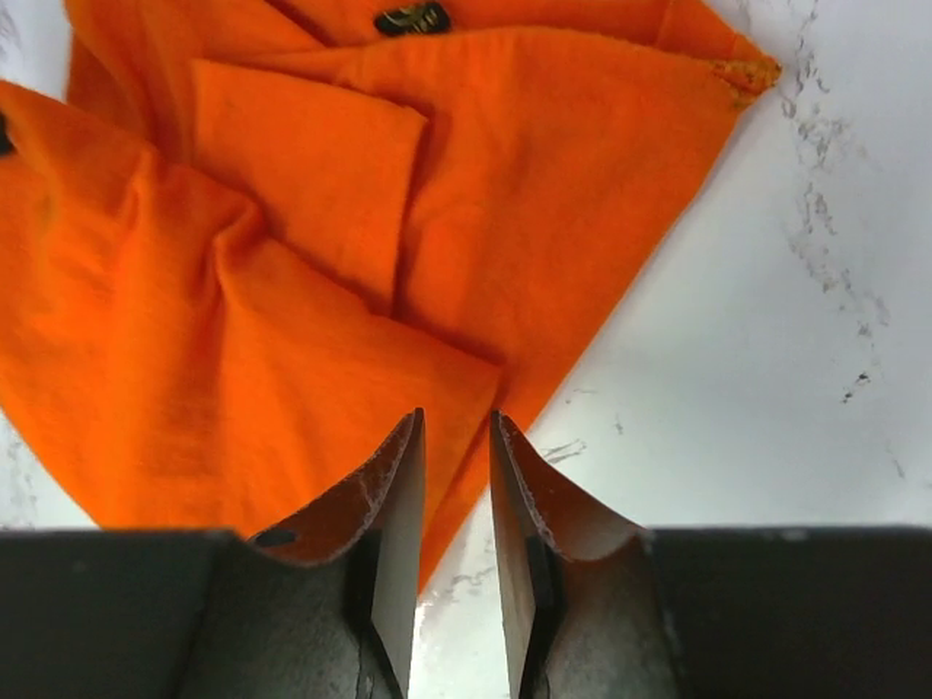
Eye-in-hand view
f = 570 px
the orange cloth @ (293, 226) observed depth - 18.5 cm.
the orange cloth left/right of gripper - Left.
